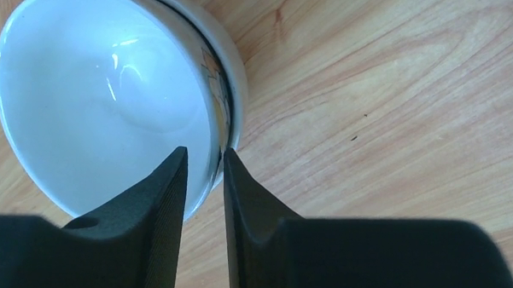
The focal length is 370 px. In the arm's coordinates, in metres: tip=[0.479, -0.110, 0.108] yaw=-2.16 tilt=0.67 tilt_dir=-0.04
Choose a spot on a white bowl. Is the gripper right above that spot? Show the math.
White bowl: pixel (106, 91)
Going straight down, the gripper lands at: (225, 135)
Offset right in the picture: about -0.076 m
Offset up in the picture: about 0.011 m
Picture right, in the arm's axes = (cos(yaw), sin(yaw)) = (cos(-2.16), sin(-2.16)) = (-0.556, -0.831)
Picture up, in the arm's axes = (-sin(yaw), cos(yaw)) = (0.831, -0.556)
Move = offset right * picture right + offset up * picture up = -0.076 * (-0.556, -0.831) + 0.011 * (0.831, -0.556) = (0.051, 0.057) m
Goal = tip + move = (0.479, -0.110) + (0.051, 0.057) = (0.530, -0.053) m
Distance to move = sqrt(0.051^2 + 0.057^2) = 0.076 m
Lined up (within 0.02 m)? 0.076 >= 0.02, so no
